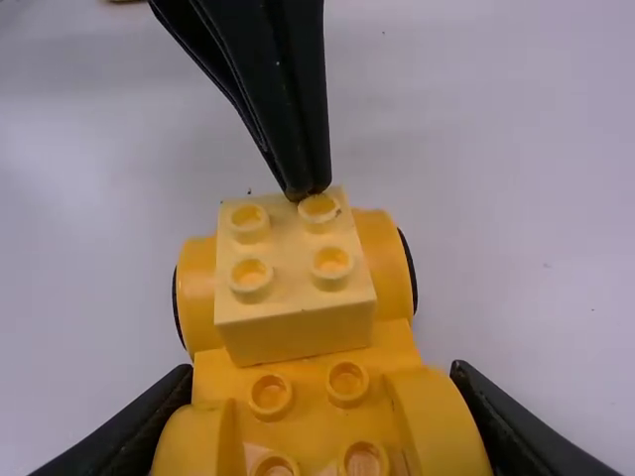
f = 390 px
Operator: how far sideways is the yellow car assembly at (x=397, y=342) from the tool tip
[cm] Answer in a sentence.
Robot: My estimate is 1.7 cm right.
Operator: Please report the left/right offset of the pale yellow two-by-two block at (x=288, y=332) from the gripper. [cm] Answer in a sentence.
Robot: It comes to 0.7 cm left.
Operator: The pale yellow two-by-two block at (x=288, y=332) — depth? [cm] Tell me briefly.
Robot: Approximately 8.0 cm.
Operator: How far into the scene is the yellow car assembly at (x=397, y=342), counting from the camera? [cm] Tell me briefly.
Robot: Around 9.0 cm.
